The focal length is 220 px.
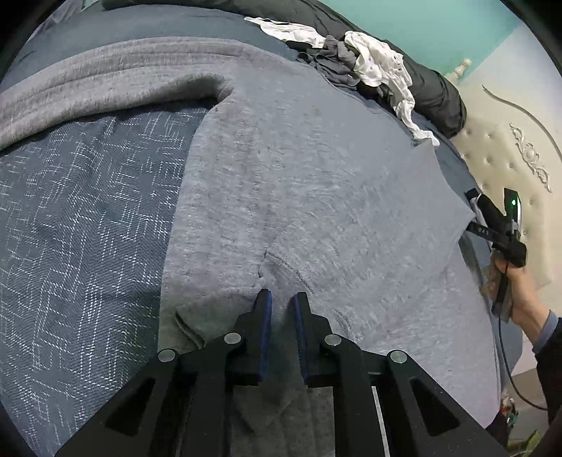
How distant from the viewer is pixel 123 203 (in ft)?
0.314

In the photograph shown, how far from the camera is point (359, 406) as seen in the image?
0.142ft

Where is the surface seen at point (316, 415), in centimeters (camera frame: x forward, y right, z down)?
(8.5, 1.9, 9.4)

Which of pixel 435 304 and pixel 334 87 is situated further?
pixel 334 87

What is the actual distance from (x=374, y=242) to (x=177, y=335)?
0.149m

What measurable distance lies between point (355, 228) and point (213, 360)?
0.131 m

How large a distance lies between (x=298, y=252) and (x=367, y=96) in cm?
51.0

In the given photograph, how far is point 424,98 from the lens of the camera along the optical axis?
680 mm

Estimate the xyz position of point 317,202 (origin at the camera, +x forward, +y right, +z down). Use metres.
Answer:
(0.150, 0.026, -0.026)

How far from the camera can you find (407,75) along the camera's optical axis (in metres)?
0.405

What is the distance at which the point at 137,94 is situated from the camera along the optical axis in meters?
0.101

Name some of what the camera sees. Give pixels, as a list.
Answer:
- bed (84, 225)

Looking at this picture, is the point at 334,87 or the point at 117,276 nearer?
the point at 117,276

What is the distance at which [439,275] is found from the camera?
0.196 m

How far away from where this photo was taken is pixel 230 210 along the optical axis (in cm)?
11.7

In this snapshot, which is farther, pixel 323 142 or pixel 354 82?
pixel 354 82

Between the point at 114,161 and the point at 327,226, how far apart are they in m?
0.147

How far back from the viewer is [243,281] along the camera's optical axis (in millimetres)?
106
